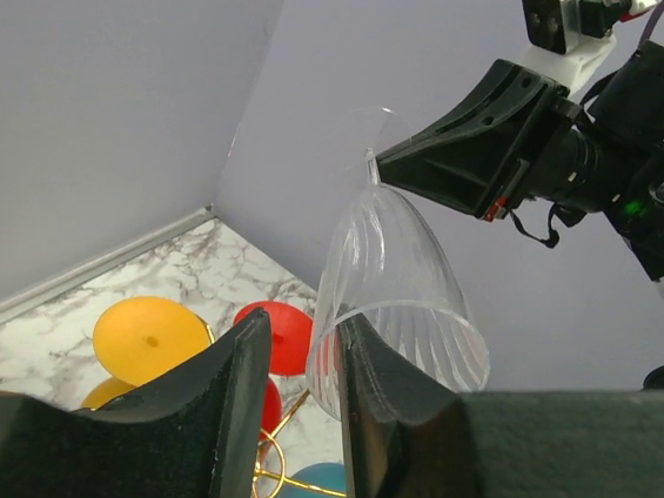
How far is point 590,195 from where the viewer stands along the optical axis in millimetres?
352

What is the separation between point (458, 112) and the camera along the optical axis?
32.8cm

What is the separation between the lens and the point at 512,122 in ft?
1.004

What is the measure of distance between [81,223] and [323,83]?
0.478 metres

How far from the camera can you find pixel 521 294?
2.716 feet

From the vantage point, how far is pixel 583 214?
1.245 feet

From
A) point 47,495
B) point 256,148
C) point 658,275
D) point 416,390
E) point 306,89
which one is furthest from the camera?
point 256,148

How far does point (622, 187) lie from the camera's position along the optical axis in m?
0.351

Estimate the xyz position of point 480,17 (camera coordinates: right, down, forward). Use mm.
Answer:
(222, -348, 696)

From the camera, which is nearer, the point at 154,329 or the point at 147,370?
the point at 147,370

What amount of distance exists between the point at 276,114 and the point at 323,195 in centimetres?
18.3

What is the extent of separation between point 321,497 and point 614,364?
0.658m

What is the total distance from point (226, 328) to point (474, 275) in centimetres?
46.0

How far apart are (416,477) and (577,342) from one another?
2.931ft

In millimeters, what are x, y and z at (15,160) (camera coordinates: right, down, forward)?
(-383, -107, 549)

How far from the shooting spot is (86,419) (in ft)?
0.127

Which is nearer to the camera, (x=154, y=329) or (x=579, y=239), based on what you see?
(x=154, y=329)

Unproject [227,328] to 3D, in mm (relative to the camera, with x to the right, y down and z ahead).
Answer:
(-182, 138, 797)

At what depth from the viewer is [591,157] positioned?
1.094 feet

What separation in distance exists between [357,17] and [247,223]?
48.7cm

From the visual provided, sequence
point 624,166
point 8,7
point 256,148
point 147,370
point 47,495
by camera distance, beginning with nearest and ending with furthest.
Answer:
point 47,495, point 147,370, point 624,166, point 8,7, point 256,148

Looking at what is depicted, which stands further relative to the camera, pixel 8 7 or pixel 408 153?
pixel 8 7

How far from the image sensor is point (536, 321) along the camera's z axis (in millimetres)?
834
